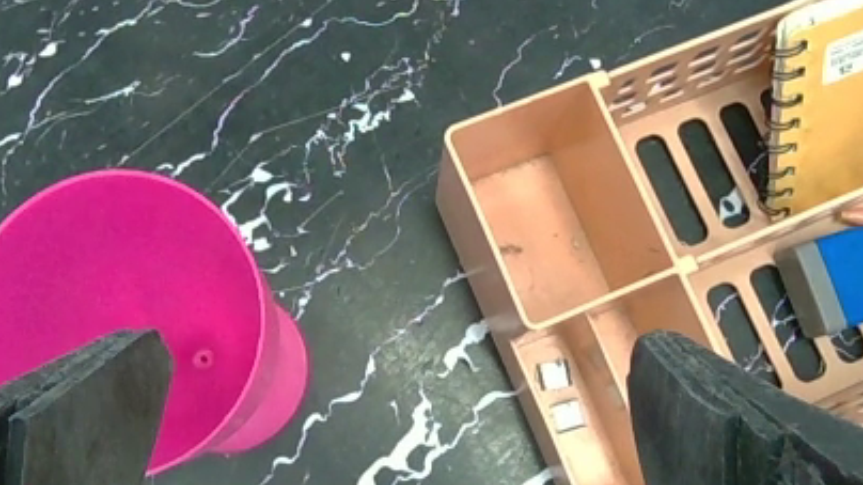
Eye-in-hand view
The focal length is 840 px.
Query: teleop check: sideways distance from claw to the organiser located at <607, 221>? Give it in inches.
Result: The side-to-side move that centers the gripper on the organiser located at <607, 221> is 3 in right.
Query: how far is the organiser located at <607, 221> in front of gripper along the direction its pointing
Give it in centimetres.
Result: Measured along the approach axis, the fingertips are short of the organiser located at <607, 221> by 16 cm.
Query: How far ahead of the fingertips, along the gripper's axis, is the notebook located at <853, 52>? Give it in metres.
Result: The gripper's remaining advance to be level with the notebook located at <853, 52> is 0.20 m.
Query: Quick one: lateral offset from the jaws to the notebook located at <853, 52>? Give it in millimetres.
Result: Taken left-right from the claw, the notebook located at <853, 52> is located 188 mm right.
